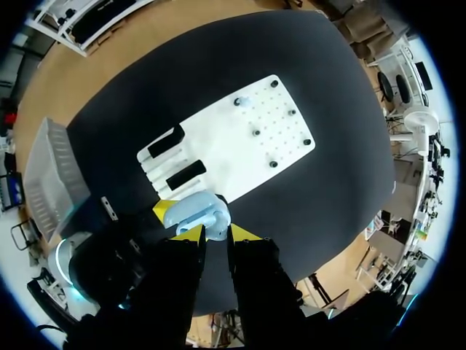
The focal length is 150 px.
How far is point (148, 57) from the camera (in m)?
0.229
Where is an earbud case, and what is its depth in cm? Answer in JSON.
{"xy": [195, 211], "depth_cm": 12.4}
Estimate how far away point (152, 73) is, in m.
0.234
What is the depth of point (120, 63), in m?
0.236
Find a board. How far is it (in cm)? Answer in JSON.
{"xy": [233, 142], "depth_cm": 25.0}
